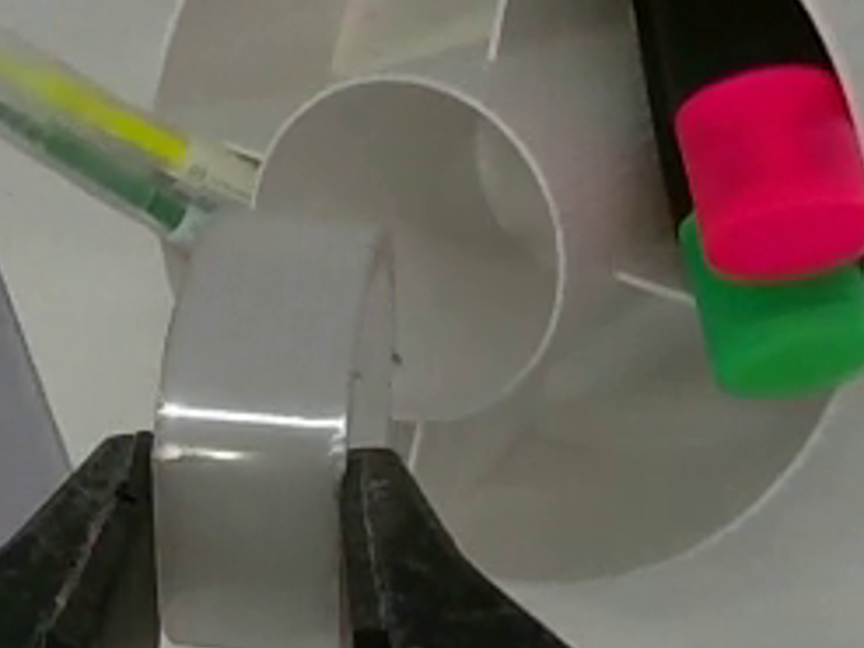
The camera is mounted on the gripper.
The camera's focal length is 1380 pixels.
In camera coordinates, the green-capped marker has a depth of 21 cm.
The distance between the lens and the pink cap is 21 cm.
